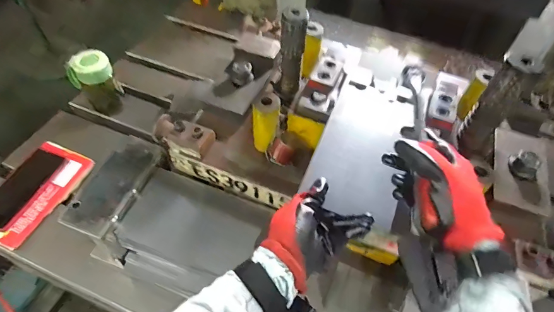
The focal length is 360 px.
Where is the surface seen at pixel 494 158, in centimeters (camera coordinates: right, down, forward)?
(34.8, 0.3, 56.0)

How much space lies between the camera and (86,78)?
0.71m

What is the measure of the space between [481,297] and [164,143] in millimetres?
482

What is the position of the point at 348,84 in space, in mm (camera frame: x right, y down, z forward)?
(112, -112, 552)

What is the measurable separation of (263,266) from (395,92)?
0.35 metres

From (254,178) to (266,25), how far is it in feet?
1.06

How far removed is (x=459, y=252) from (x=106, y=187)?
1.530 feet

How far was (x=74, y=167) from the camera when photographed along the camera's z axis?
0.69 metres

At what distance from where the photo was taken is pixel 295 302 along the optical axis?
36.7cm

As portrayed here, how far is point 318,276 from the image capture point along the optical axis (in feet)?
1.98

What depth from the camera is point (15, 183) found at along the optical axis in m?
0.68

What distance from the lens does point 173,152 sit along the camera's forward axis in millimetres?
576

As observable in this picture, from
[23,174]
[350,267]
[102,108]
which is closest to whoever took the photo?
[350,267]

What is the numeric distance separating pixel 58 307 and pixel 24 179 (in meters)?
0.99

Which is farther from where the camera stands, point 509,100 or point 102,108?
point 102,108

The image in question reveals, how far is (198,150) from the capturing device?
55.5cm

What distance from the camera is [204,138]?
1.818 feet

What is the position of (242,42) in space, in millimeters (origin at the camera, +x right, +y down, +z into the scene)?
(-63, -213, 663)

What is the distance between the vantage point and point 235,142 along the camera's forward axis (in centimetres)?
58.6

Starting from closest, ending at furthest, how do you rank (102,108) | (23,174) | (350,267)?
(350,267), (23,174), (102,108)

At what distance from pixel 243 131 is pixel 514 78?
0.39 metres

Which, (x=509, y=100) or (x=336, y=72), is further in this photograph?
(x=336, y=72)

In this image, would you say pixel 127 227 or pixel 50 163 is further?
pixel 50 163
